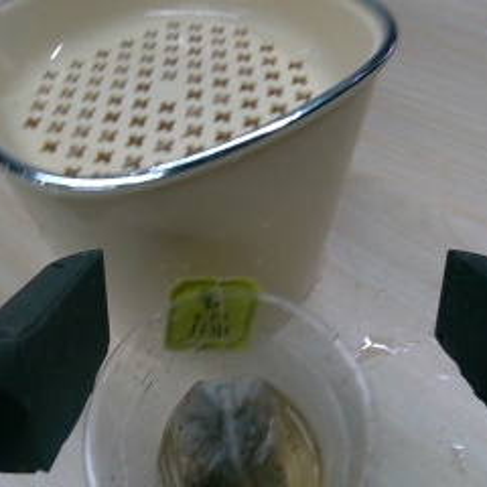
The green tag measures 2.6 cm across.
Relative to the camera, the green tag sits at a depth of 13.3 cm.
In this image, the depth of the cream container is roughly 12.8 cm.
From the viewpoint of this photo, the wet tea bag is 14.6 cm away.
